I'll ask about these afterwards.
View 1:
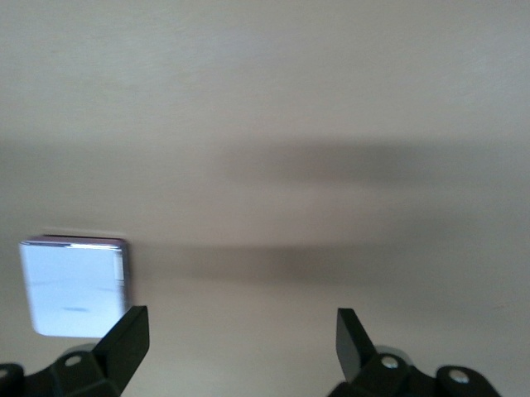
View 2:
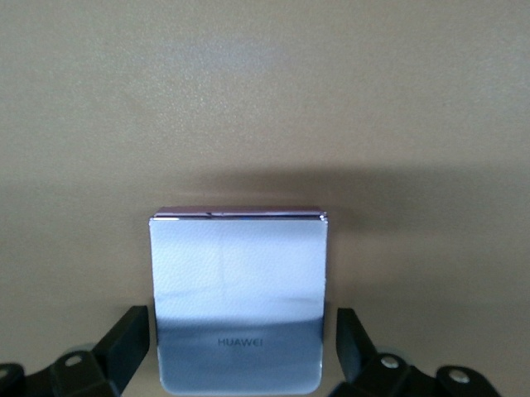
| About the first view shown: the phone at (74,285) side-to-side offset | 5 inches to the left |
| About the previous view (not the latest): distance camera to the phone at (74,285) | 10 inches |
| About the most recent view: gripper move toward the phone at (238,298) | 0 inches to the left, 1 inch up and 1 inch back |
